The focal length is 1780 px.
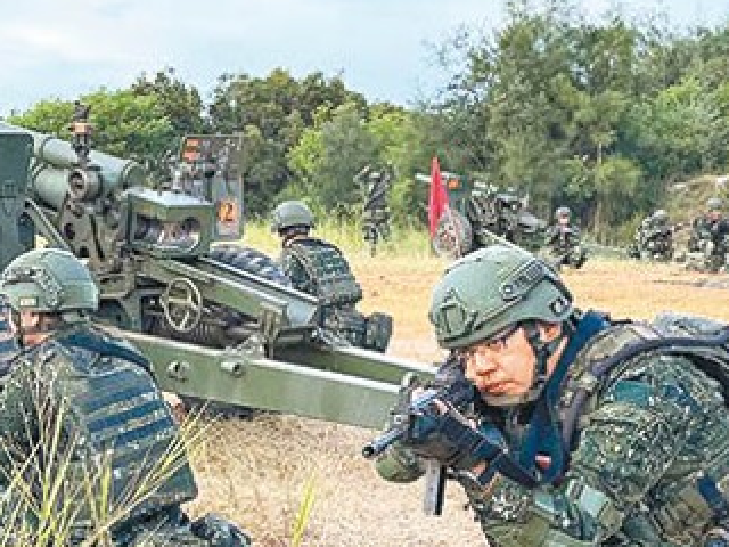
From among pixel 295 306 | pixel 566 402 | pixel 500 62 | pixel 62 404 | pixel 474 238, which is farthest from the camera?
pixel 500 62

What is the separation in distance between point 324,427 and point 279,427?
1.10 ft

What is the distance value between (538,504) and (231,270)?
5211 mm

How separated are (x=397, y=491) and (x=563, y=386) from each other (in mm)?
4542

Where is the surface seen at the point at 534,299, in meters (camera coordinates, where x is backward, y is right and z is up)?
(-3.81, 0.36, -0.05)

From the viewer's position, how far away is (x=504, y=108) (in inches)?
1389

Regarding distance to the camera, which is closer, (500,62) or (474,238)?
(474,238)

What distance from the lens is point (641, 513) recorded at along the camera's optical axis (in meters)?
3.97

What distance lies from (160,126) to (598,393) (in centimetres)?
2872

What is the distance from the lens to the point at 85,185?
873 cm

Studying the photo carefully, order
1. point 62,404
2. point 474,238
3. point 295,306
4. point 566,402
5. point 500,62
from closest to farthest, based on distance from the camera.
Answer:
point 566,402, point 62,404, point 295,306, point 474,238, point 500,62

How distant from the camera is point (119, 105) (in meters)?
32.8

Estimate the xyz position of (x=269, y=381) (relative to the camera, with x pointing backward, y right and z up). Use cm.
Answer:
(-780, -41, -47)

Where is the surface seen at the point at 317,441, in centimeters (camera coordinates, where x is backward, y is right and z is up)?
(-956, -25, -89)

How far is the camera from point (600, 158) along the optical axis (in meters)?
35.3

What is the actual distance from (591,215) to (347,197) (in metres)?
4.87

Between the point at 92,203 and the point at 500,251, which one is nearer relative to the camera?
the point at 500,251

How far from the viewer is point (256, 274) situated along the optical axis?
8.89m

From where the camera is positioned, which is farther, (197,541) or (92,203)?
(92,203)

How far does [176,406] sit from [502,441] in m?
5.98

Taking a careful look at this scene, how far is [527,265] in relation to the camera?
3.85m

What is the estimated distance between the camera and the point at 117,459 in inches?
200

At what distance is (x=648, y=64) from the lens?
45075mm
